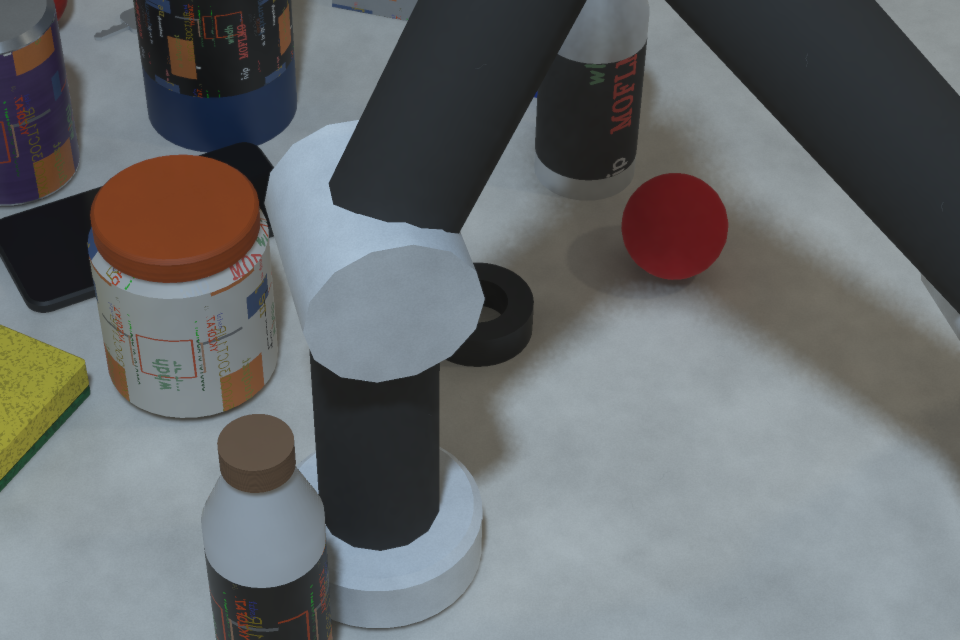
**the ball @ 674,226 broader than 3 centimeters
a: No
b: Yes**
b: Yes

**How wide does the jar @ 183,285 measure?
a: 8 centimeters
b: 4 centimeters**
a: 8 centimeters

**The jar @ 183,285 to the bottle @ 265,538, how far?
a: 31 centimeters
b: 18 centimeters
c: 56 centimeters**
b: 18 centimeters

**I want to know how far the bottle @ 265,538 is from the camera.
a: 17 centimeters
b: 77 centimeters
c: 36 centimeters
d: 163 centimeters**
b: 77 centimeters

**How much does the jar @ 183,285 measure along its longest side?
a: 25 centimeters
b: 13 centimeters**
b: 13 centimeters

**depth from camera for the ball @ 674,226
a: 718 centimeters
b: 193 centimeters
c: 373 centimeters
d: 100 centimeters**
d: 100 centimeters

